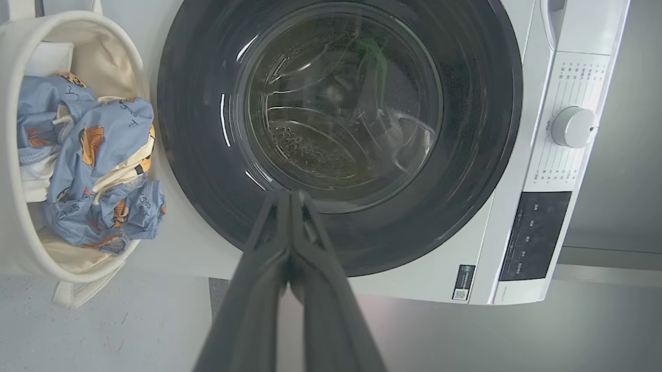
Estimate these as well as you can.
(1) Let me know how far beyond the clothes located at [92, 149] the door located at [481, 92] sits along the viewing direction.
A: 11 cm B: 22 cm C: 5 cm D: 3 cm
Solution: A: 11 cm
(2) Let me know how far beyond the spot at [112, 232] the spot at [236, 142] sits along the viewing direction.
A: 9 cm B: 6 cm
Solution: A: 9 cm
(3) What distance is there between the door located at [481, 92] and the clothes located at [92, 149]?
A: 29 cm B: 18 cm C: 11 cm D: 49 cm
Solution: D: 49 cm
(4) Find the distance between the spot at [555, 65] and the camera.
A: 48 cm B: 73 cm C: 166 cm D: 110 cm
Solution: A: 48 cm
